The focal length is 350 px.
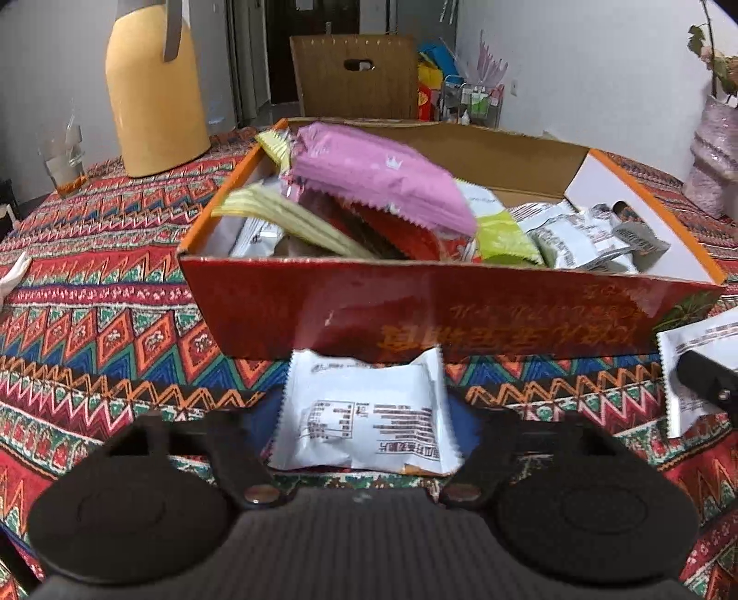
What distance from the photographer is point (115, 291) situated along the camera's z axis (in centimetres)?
21.6

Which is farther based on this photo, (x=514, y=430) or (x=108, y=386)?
(x=108, y=386)

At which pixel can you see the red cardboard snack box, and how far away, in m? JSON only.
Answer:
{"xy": [415, 314], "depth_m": 0.147}

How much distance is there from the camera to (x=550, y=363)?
177 millimetres

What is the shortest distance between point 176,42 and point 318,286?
15.83 inches

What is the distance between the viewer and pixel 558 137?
113.6 cm

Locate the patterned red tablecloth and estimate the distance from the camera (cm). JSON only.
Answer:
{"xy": [116, 323], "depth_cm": 19.4}

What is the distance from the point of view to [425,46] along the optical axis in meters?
2.029

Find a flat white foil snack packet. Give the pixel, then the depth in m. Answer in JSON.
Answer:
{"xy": [365, 416], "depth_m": 0.138}

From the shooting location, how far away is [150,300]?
212 millimetres

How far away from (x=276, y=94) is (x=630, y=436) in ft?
15.833

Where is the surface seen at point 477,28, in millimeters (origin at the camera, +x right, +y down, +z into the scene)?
(769, -1889, 1664)

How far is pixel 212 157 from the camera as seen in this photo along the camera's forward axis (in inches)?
16.26

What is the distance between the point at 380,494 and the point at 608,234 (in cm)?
20.6

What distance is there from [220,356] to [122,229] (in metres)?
0.225

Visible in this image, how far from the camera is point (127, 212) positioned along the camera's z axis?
0.310m

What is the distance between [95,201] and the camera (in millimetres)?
345

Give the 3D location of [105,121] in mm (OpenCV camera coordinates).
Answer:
(-2121, -1536, 1912)

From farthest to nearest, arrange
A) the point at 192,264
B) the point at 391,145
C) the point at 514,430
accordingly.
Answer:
the point at 391,145 → the point at 192,264 → the point at 514,430

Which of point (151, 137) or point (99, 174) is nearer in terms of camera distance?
point (151, 137)
